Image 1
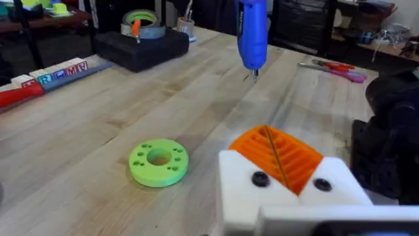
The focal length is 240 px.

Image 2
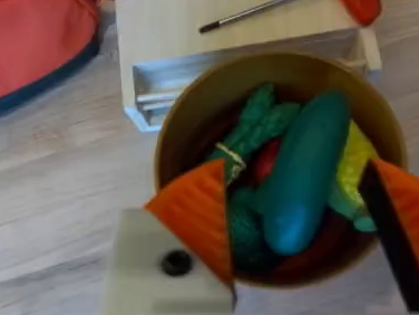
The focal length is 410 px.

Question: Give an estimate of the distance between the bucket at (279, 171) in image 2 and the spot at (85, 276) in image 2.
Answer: 0.184 m

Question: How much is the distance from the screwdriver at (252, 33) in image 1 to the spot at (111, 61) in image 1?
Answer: 0.467 m

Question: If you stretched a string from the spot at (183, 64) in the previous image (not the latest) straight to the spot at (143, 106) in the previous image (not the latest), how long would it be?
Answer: 0.249 m

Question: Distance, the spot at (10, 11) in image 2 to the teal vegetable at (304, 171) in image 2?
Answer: 0.260 m

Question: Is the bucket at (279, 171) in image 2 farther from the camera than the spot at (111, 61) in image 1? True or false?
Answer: False

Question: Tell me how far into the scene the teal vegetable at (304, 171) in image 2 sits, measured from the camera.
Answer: 0.237 m

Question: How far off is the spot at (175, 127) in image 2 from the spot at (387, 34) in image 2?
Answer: 0.234 m

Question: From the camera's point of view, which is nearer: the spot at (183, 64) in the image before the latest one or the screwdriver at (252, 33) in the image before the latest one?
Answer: The screwdriver at (252, 33) in the image before the latest one

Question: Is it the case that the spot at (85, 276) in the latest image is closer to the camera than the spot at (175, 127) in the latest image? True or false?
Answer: False

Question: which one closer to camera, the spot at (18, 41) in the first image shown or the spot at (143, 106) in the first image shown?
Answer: The spot at (143, 106) in the first image shown

